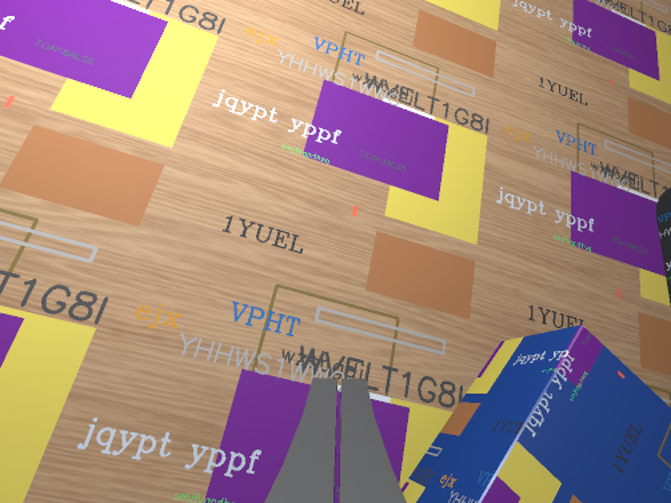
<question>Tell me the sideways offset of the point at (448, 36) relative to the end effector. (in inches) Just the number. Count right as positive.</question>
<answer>3.8</answer>
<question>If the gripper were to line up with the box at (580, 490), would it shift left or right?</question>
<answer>right</answer>
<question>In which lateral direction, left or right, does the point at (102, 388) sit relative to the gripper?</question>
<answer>left</answer>
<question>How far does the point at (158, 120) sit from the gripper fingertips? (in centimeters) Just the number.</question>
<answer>25.2</answer>
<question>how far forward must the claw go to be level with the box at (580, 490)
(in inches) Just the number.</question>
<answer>2.6</answer>
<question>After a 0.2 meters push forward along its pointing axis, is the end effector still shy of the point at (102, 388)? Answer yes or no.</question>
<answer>no</answer>
